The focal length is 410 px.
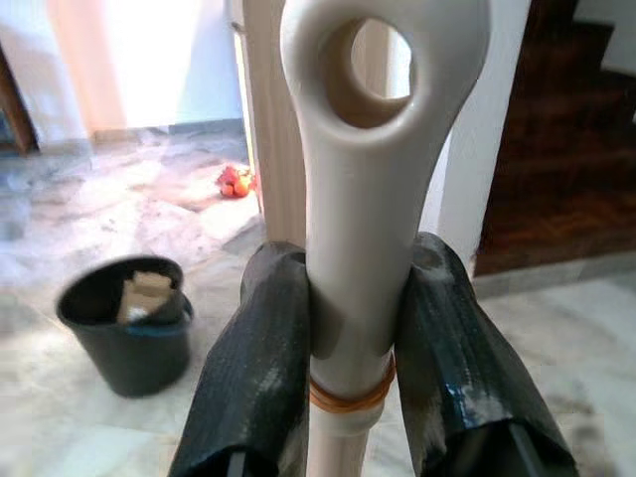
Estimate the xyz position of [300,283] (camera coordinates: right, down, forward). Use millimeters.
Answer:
(-4, 9, 76)

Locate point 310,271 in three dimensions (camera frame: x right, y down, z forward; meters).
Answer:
(-0.002, 0.007, 0.081)

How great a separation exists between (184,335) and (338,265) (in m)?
1.020

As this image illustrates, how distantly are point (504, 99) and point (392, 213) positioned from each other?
41.33 inches

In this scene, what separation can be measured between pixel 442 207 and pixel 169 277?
2.467ft

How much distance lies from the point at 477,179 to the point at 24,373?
4.337 feet

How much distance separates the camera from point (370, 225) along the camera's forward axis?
6.8 cm

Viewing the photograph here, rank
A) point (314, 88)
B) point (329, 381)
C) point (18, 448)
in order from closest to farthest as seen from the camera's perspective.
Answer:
1. point (314, 88)
2. point (329, 381)
3. point (18, 448)

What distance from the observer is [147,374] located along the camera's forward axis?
3.176 feet

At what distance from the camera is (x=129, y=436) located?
92.3 cm

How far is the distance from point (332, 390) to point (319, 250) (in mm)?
39

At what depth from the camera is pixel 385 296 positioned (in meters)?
0.078

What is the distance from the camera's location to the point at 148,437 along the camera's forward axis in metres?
0.919

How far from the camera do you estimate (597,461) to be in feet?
2.836

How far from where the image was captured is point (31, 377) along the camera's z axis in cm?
108.0

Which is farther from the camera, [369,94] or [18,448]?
[18,448]

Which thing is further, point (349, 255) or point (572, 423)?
point (572, 423)

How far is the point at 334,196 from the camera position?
0.067 m

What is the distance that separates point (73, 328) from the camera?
880 mm

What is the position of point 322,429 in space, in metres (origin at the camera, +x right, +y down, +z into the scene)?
(0.000, 0.051, 0.108)

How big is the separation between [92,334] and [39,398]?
0.329 meters

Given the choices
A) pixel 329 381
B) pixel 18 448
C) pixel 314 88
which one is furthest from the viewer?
pixel 18 448

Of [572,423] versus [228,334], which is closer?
[228,334]
